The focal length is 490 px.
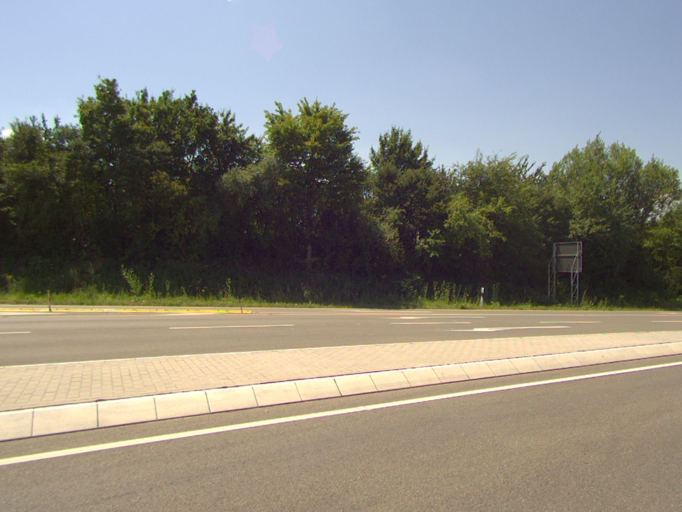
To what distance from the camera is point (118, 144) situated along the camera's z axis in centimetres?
2515

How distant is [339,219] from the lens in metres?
29.6

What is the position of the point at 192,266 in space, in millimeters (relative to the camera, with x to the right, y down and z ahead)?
(-7893, 553, 25978)

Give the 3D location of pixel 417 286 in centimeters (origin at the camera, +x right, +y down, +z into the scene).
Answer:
(452, 176, 2917)

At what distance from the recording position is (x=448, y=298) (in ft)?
84.1

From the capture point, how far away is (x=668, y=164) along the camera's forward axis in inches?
1374

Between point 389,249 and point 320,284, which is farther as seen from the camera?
point 389,249

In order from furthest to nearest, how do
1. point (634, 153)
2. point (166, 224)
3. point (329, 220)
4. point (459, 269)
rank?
point (634, 153), point (459, 269), point (329, 220), point (166, 224)

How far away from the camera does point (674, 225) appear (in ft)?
140

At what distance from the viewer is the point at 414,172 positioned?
105 feet

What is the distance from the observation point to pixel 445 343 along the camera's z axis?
8.13m

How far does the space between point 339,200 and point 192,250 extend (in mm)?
8707

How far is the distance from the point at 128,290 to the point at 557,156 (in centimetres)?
3514

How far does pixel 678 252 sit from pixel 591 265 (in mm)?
13111

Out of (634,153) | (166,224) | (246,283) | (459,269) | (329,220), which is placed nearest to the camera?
(246,283)

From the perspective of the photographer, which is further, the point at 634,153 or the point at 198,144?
the point at 634,153

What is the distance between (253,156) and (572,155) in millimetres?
24816

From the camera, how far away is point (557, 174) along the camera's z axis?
39378 millimetres

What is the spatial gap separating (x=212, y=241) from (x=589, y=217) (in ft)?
83.5

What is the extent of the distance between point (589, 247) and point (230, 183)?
88.9 feet

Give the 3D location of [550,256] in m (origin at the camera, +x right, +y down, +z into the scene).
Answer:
(13.93, 0.03, 32.60)

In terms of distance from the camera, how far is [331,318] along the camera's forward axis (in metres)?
13.2

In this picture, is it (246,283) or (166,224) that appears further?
(166,224)
